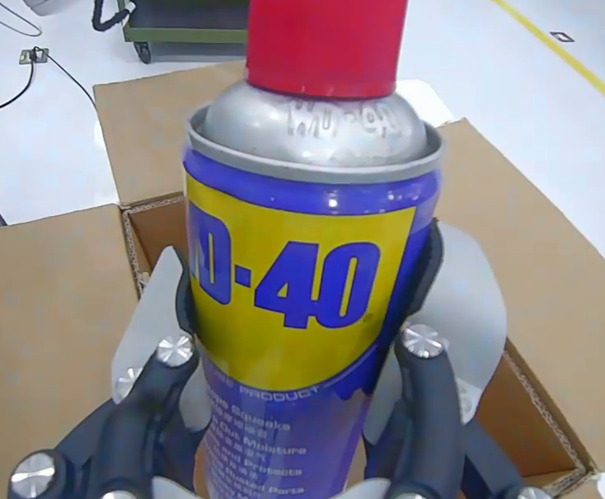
Between the box near 40,325 and the spray can near 302,260, which is further from where the shot was taken?
=> box
Find the real distance, not the image one, between the box near 40,325 and the spray can near 302,260. Answer in inches.
=> 9.6
What is the distance between the camera and point 549,406? Answer in inches.
=> 10.4
